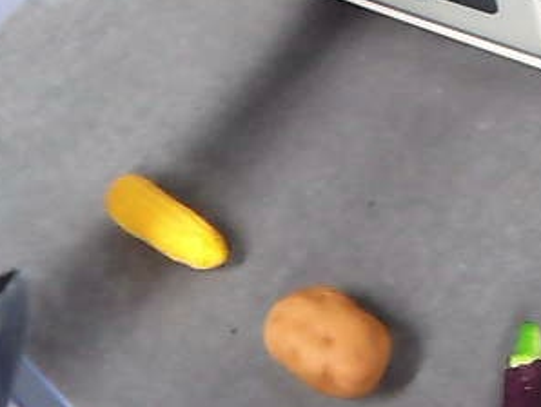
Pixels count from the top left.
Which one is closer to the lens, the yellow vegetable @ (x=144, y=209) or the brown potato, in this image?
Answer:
The brown potato.
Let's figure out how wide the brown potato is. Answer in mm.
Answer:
60 millimeters.
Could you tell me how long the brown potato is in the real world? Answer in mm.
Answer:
86 millimeters.
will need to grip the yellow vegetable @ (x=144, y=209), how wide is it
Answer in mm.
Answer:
40 millimeters.
